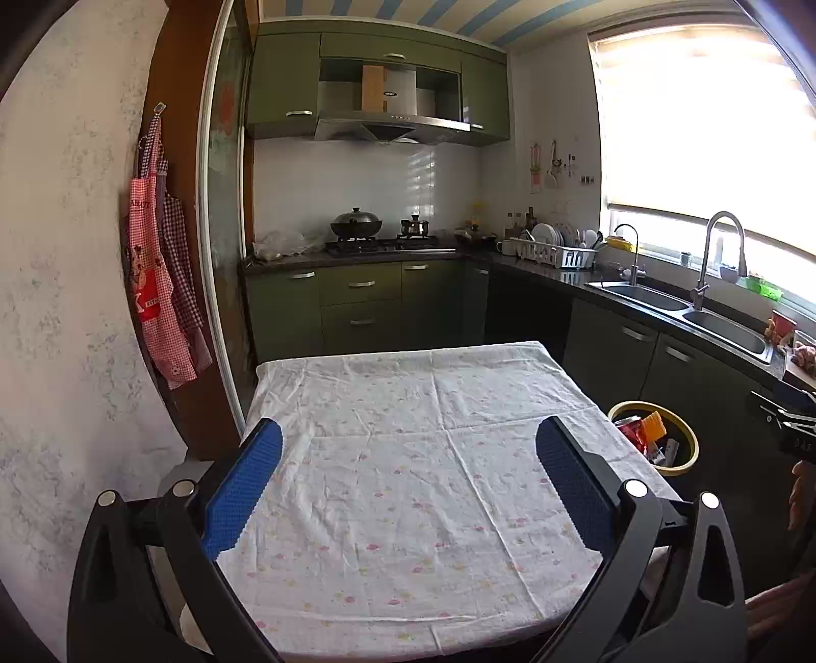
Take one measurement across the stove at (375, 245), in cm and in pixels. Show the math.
True span ~ 74.6 cm
Edges: (326, 246), (441, 244)
Span in pixels = sqrt((441 - 326)**2 + (246 - 244)**2) = 115 px
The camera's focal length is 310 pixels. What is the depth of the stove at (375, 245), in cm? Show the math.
Depth = focal length * true span / span in pixels = 310 * 74.6 / 115 = 201.1 cm
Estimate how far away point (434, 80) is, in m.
1.663
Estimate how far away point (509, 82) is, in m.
1.634
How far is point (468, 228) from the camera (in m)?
2.111
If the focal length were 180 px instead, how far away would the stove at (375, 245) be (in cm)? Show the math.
Depth = focal length * true span / span in pixels = 180 * 74.6 / 115 = 116.8 cm
